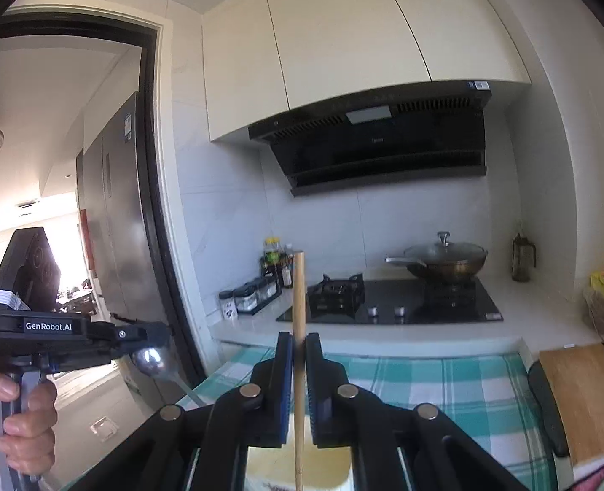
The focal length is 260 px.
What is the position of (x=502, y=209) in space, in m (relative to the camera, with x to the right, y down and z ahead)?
(0.866, -0.182, 0.870)

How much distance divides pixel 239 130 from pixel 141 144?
38.8 centimetres

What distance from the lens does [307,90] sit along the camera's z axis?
779 millimetres

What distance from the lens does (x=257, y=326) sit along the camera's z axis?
2.780 ft

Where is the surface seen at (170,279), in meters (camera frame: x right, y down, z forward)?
(-0.466, 0.114, 0.830)

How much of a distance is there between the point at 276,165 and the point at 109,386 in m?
2.92

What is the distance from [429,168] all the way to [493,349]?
0.72m

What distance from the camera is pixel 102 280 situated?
123.4 cm

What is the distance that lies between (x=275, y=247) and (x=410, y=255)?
2.199ft

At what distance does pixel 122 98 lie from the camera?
85.7 centimetres

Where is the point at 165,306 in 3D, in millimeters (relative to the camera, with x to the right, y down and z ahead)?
(-530, 227, 887)

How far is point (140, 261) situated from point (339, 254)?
2.975 ft

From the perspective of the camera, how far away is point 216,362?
889 millimetres

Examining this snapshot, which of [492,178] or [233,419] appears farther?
[492,178]

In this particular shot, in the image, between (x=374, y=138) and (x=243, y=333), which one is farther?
(x=374, y=138)

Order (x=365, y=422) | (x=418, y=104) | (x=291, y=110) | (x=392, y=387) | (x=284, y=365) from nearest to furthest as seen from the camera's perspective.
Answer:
(x=365, y=422) → (x=284, y=365) → (x=392, y=387) → (x=418, y=104) → (x=291, y=110)

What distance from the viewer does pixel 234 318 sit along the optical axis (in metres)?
0.93

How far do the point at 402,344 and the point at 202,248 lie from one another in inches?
29.26

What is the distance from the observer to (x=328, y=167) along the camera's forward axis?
1.04 m

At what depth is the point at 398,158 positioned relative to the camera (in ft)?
3.03

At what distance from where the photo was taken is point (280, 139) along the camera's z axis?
98.4 cm

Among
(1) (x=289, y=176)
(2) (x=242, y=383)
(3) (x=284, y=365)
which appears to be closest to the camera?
(3) (x=284, y=365)

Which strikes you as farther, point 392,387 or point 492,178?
point 492,178
